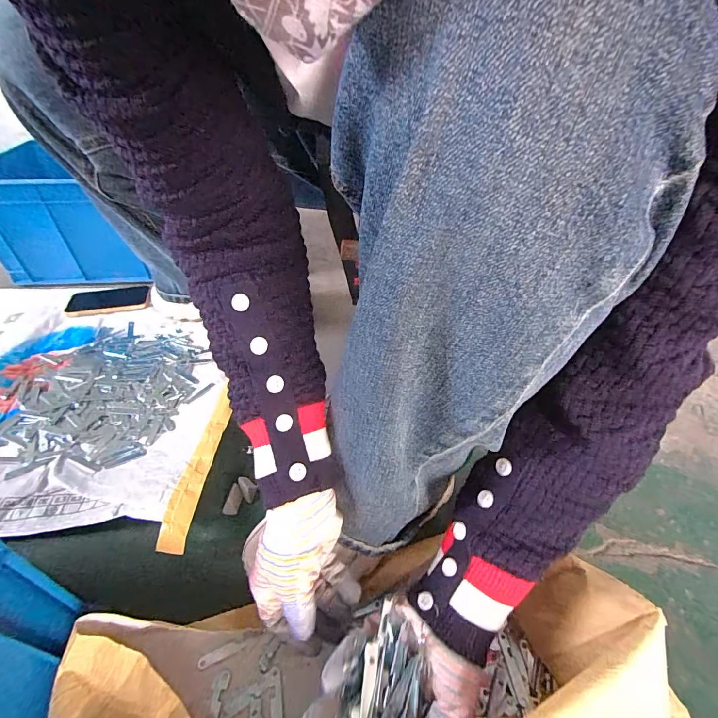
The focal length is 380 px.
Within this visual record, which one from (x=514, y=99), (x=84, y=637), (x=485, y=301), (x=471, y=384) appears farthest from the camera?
(x=84, y=637)

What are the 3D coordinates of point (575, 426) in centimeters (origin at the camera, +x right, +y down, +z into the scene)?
(12.8, 4.0, 22.5)

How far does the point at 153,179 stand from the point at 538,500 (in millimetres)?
316

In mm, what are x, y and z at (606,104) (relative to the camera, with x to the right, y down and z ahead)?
(65, -67, 100)

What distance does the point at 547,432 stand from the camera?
0.24m

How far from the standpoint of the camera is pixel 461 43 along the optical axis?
102 millimetres

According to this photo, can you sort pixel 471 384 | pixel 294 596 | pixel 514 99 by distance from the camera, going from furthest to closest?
pixel 294 596 → pixel 471 384 → pixel 514 99

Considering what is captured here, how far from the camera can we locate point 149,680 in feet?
0.95

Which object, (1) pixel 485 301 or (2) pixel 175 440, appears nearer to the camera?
(1) pixel 485 301

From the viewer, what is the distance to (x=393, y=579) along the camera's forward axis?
0.40 m

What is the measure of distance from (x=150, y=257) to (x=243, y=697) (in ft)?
1.74

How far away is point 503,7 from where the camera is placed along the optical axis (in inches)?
3.79

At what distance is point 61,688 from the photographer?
0.959 ft

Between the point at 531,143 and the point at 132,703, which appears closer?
the point at 531,143

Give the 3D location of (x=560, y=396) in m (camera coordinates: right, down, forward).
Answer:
(0.118, 0.022, 0.222)

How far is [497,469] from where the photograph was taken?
0.27 meters

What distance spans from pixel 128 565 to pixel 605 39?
538 millimetres

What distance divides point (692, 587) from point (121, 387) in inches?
30.03

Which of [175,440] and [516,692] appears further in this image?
[175,440]

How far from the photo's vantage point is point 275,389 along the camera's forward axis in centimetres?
26.1

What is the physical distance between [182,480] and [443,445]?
0.34 meters

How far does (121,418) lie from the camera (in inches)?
21.56

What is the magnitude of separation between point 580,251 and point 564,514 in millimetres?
196
